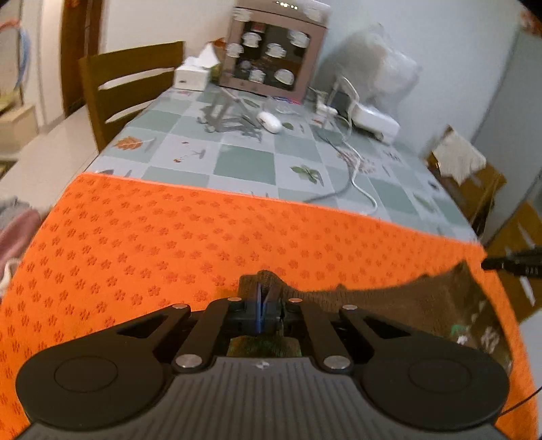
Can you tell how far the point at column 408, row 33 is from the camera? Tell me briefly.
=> Estimated at 68 cm.
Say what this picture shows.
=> A black gripper reaches over a table with a bright orange covering and some crumpled dark cloth on it.
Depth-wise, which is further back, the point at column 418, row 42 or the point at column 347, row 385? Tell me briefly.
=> I'd go with the point at column 418, row 42.
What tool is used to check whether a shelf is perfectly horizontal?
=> A spirit level
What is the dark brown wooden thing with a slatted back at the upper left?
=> A wooden chair
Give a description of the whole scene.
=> A table indoors is covered with a checked, leaf-patterned cloth, and a bright orange covering lies over the near part. Dark greenish-brown fabric is bunched up on the orange area, with a black gripper in front of it. Wooden chairs stand around the table, and white cables and a framed item with round shapes sit toward the back.
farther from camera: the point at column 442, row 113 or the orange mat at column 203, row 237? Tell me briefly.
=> Looks like the point at column 442, row 113.
